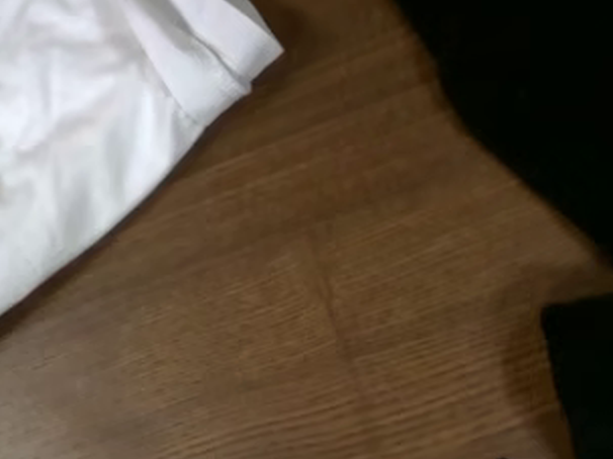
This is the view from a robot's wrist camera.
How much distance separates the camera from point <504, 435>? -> Somewhere near 267mm.
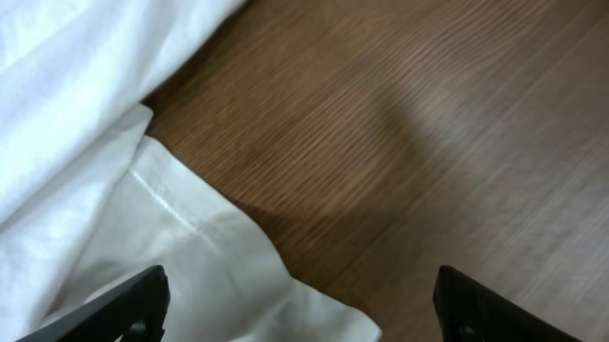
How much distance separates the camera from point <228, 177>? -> Somewhere near 156mm.
